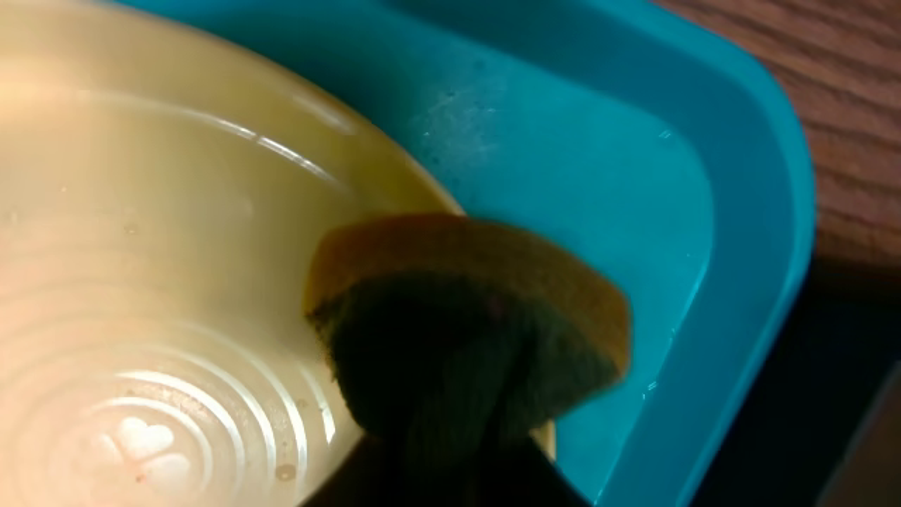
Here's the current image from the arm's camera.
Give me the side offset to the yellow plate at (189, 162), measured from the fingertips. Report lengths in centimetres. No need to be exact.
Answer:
left 5 centimetres
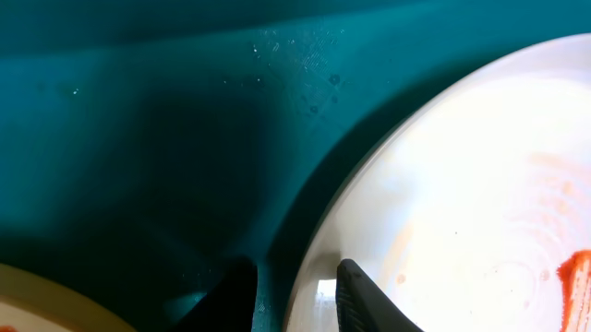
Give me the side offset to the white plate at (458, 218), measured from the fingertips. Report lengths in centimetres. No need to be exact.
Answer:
right 6 centimetres
